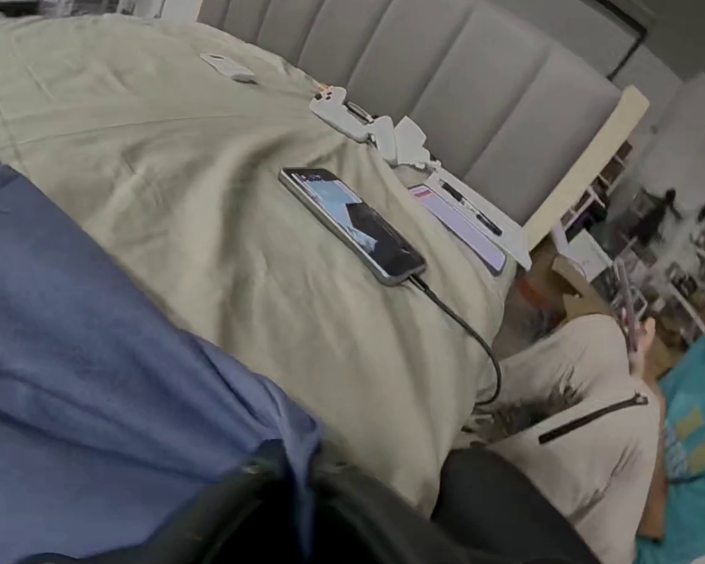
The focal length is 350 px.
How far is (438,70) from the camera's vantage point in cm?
59.7

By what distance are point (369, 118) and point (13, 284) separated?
0.697 metres

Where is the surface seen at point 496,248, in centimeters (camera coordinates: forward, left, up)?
(47.7, -20.9, 4.9)

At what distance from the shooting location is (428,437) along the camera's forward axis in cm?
18.6

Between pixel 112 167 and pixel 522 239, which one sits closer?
pixel 112 167

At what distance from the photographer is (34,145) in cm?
17.6

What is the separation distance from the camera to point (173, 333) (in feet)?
0.427

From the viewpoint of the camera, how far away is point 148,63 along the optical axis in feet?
1.293

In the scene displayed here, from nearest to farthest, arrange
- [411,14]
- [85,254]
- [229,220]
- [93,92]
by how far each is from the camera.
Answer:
1. [85,254]
2. [229,220]
3. [93,92]
4. [411,14]

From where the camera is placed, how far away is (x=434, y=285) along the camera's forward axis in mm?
308

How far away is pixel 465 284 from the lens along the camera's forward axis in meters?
0.338

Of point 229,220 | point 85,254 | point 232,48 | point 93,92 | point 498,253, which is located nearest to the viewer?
point 85,254

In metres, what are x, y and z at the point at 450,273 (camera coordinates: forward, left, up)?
(0.343, -0.099, 0.008)

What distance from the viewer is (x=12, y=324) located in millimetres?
96

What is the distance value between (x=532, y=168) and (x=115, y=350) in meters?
0.693

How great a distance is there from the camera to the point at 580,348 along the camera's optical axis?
0.525 meters

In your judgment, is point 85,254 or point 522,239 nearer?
point 85,254

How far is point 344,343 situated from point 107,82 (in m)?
0.406

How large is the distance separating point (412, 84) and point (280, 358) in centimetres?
65.8

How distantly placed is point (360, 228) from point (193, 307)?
0.173 metres

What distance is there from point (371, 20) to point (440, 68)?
0.186 meters

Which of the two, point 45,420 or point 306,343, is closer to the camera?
point 45,420

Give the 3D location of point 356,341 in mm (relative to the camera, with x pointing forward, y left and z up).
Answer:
(209, -3, -36)
